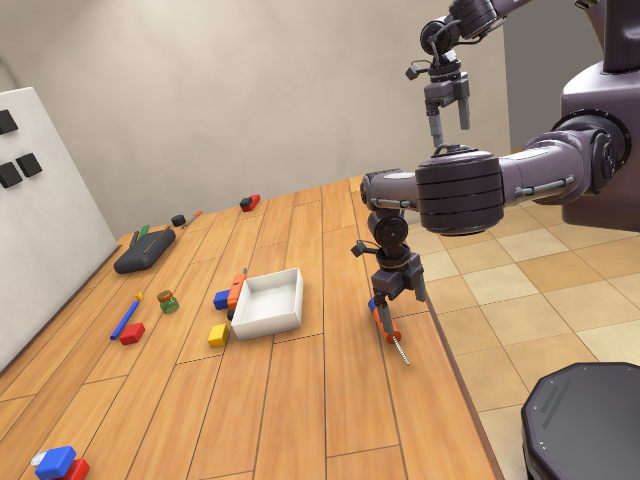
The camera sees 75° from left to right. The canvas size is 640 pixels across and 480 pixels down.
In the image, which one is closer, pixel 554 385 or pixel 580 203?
pixel 580 203

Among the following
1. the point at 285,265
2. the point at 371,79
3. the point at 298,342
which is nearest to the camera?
the point at 298,342

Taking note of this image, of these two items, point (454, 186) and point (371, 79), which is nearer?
point (454, 186)

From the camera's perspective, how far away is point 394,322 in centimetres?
95.7

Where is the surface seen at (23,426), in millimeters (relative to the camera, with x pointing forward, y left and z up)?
(1006, 711, -447)

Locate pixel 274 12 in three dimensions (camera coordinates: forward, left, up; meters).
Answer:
(2.431, 0.264, 1.318)

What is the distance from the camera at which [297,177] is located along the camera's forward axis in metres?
2.874

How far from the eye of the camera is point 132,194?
292.5 centimetres

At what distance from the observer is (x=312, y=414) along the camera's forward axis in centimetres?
81.3

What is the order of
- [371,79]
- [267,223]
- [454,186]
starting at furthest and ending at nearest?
[371,79] → [267,223] → [454,186]

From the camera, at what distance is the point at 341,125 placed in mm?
2718

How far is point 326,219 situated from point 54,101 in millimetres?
2136

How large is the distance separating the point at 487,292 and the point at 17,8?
3068 mm

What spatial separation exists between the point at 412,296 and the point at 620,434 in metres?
0.668

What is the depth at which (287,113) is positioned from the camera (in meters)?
2.684

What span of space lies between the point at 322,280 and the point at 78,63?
230.5 centimetres

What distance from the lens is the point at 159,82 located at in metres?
2.599

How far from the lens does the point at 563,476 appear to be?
1.050m

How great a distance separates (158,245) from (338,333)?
1019 mm

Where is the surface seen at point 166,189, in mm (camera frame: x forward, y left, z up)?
(2910, 1064, 350)

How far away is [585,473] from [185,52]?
2.695 m

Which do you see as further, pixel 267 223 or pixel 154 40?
pixel 154 40

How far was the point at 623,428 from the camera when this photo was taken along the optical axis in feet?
3.655
